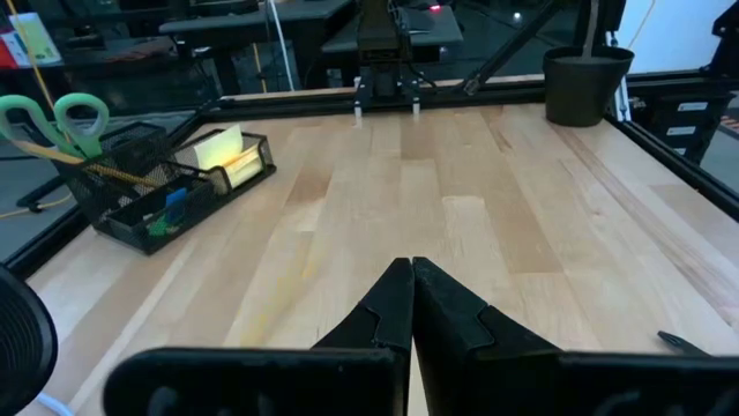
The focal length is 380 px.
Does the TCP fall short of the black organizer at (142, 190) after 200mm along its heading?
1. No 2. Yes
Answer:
2
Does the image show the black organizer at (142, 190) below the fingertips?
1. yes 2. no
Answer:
2
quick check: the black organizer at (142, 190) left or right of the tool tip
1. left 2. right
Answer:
1
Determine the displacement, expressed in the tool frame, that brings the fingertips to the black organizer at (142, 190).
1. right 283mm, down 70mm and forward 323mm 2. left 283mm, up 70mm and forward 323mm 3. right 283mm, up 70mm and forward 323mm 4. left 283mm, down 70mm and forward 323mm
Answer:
4
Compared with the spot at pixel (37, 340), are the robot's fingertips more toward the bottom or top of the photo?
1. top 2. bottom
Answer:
1
